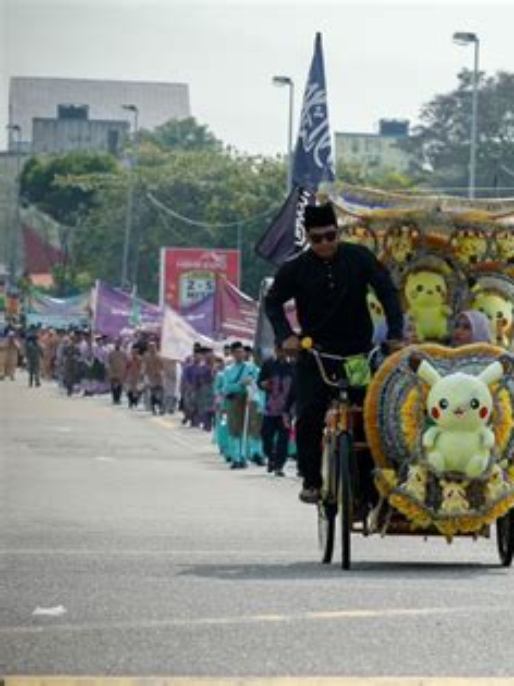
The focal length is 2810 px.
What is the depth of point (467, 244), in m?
17.42
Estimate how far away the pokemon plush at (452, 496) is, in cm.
1614.1
